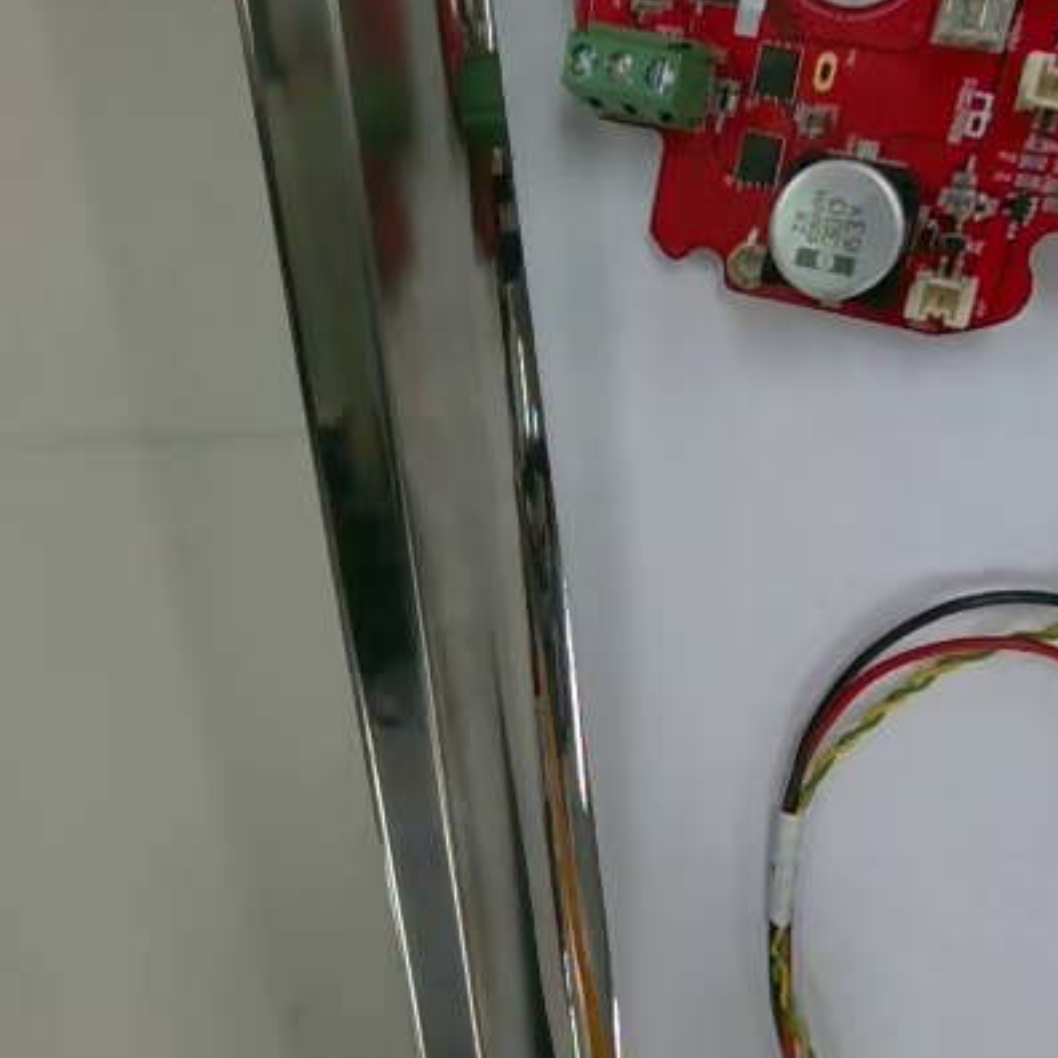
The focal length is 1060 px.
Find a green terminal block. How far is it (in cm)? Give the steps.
Position in the image: (615, 73)
Edge pixels: (567, 62), (708, 93)
Apparent size = √((708 - 567)² + (93 - 62)²) = 144 px
Physical size ≈ 1.8 cm
Distance from the camera = focal length · physical size / apparent size = 1060 · 1.8 / 144 = 13.2 cm
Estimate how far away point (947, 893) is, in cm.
18.3
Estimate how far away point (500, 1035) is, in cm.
18.0
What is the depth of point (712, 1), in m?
0.134
